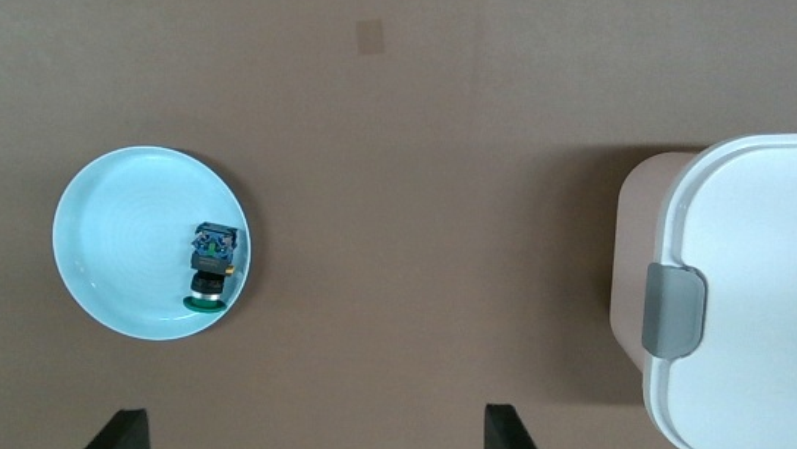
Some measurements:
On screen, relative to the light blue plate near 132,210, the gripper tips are lower.
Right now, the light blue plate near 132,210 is 42.7 cm from the gripper tips.
